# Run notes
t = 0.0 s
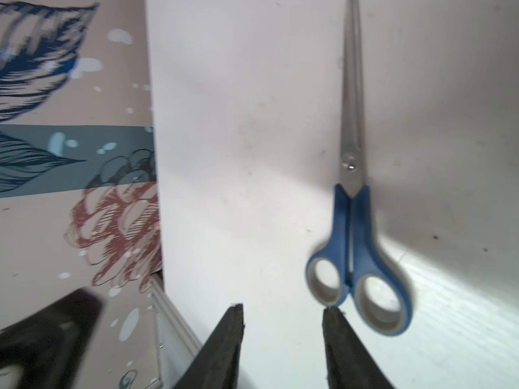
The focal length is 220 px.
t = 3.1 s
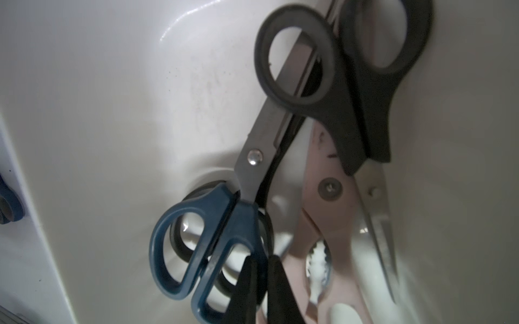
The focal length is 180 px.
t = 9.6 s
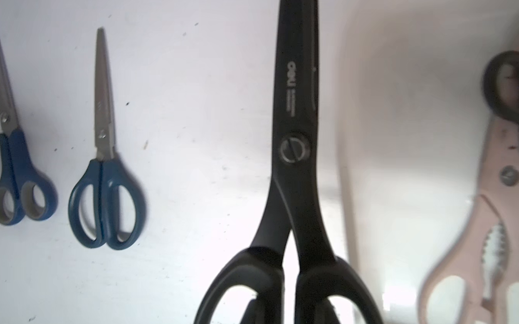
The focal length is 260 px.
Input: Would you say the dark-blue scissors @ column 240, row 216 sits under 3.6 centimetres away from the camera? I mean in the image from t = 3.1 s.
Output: no
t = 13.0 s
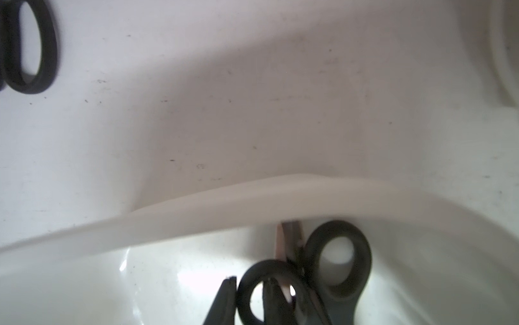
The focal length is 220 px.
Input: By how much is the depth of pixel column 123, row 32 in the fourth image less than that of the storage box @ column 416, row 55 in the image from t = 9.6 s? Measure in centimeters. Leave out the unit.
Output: 6.2
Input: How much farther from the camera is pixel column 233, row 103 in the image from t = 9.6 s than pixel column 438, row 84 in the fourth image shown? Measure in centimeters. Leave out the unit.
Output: 9.9
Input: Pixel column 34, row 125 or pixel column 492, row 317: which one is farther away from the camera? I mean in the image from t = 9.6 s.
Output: pixel column 34, row 125
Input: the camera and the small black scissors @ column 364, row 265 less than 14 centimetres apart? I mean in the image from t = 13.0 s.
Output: yes
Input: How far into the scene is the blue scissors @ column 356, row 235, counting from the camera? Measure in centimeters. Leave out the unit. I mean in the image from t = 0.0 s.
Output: 11.3
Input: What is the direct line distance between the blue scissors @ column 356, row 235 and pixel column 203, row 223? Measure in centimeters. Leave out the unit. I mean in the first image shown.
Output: 17.0
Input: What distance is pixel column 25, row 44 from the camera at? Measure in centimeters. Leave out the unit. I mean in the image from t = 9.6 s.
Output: 24.2
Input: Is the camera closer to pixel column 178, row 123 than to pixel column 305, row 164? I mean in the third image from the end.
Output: no
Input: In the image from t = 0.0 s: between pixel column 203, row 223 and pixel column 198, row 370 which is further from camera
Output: pixel column 203, row 223
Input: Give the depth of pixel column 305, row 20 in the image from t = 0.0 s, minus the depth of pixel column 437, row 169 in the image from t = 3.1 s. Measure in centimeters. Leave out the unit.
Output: 4.0
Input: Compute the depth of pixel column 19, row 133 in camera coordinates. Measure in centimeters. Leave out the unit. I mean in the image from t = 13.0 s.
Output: 10.5
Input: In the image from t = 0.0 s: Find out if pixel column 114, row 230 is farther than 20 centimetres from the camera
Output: yes
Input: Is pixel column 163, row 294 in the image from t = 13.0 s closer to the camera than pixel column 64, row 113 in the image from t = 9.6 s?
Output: yes
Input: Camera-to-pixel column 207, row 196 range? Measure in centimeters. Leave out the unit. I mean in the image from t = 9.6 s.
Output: 20.6
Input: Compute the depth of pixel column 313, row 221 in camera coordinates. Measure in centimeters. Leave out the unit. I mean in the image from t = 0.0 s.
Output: 13.8
